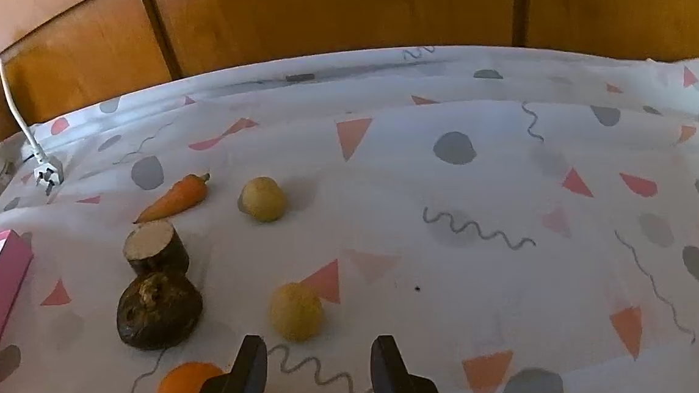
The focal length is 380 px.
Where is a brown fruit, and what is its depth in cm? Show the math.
Position in the image: (293, 308)
Edge pixels: (282, 286), (308, 338)
Span in the image = √((308 − 282)² + (338 − 286)²) = 58 px
Actual span ≈ 2.6 cm
Depth = focal length × actual span / span in the image = 380 × 2.6 / 58 = 17.0 cm
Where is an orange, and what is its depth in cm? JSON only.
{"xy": [178, 388], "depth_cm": 12.5}
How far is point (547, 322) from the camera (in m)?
0.151
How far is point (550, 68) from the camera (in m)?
0.295
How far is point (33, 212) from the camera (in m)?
0.264
